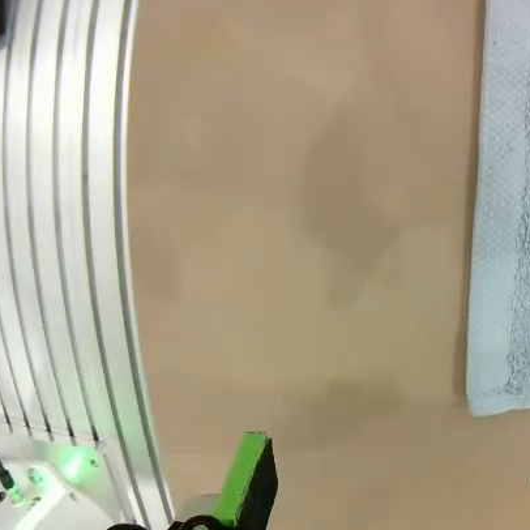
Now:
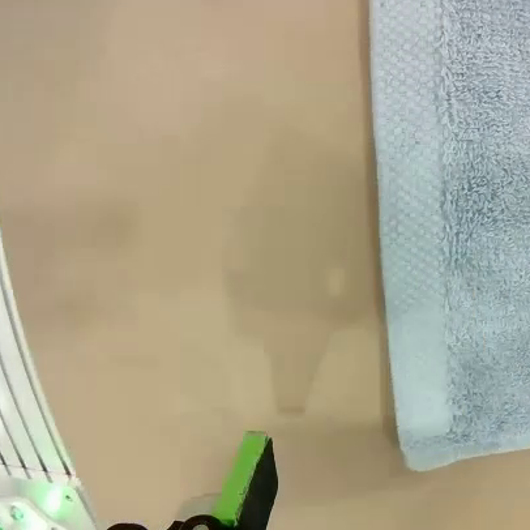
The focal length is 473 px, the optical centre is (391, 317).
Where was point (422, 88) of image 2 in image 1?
[517, 109]
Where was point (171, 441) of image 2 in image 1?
[266, 380]
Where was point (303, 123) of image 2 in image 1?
[428, 123]
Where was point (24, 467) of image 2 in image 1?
[48, 431]
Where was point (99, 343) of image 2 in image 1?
[217, 285]
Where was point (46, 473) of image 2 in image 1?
[72, 437]
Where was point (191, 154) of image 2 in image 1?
[334, 134]
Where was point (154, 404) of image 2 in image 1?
[258, 343]
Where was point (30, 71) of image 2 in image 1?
[186, 40]
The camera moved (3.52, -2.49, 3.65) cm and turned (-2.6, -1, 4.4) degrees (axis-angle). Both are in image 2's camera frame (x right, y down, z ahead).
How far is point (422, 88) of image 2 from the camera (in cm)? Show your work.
Same point in image 1: (517, 109)
Lens distortion: too large to triangulate
Estimated depth ≈ 12.1 cm
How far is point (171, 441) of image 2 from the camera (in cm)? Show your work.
Same point in image 1: (266, 380)
Lens distortion: too large to triangulate
Estimated depth ≈ 16.2 cm
